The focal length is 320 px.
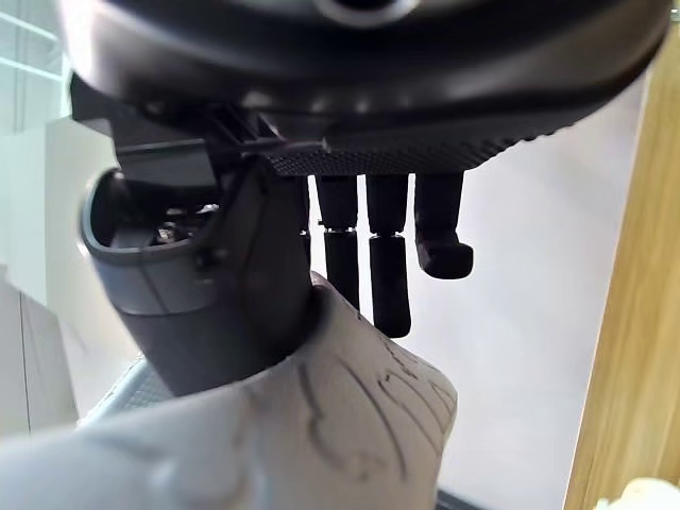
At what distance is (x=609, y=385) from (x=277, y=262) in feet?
0.97

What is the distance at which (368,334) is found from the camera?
90 millimetres

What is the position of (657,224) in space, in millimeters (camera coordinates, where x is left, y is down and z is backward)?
(-222, -25, -225)

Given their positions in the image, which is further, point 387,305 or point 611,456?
point 611,456

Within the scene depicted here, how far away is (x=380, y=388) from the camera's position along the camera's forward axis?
0.08 m

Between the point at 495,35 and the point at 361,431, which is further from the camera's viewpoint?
the point at 361,431

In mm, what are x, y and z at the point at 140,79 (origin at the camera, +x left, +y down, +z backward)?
(29, -26, -45)

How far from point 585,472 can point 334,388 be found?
303 mm

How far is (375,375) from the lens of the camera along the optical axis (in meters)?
0.08

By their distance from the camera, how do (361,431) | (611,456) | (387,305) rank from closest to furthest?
(361,431) < (387,305) < (611,456)

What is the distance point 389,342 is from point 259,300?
5.0 cm

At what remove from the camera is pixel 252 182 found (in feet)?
0.20

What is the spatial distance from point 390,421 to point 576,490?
293 mm

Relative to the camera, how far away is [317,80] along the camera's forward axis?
4.4cm

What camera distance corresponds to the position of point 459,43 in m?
0.04

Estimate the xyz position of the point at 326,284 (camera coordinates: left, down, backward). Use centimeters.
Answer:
(0.6, 0.7, -9.4)

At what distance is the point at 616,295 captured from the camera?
239 mm

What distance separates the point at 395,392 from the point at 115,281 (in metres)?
0.07

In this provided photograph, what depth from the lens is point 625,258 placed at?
23.5 centimetres

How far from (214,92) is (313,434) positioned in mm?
62

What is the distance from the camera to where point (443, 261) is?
0.13 m

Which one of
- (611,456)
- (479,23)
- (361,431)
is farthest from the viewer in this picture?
(611,456)

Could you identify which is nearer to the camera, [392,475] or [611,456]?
[392,475]
